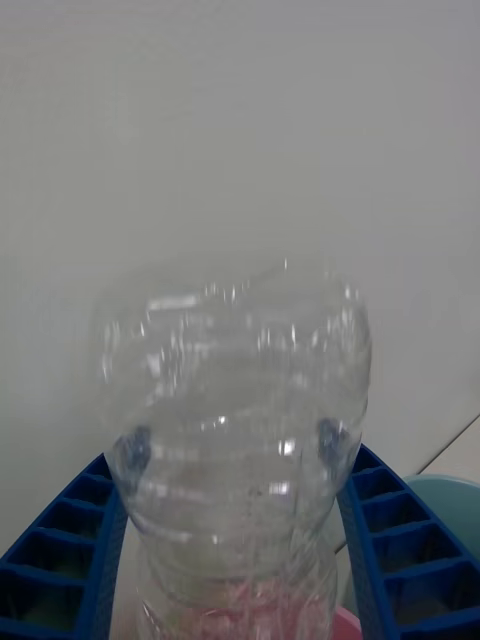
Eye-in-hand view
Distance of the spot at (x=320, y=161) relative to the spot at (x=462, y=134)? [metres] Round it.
0.15 m
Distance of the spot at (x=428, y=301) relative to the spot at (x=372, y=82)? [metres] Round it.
0.22 m
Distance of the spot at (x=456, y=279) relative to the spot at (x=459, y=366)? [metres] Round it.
0.17 m
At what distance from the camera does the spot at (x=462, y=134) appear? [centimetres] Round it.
29 cm
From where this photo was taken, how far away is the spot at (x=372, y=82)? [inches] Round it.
8 in
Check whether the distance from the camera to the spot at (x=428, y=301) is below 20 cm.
no
